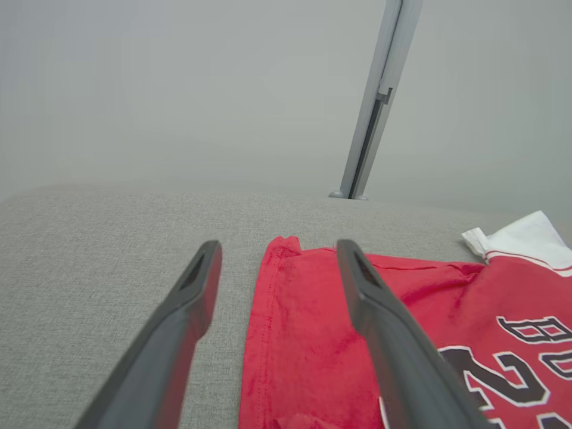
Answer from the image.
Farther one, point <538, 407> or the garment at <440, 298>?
garment at <440, 298>
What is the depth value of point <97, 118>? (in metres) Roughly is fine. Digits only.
0.67
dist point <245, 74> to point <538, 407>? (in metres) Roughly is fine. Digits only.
0.68
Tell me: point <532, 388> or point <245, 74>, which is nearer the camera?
point <532, 388>
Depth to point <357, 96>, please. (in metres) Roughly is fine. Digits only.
0.67
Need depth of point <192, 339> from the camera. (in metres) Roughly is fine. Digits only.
0.07
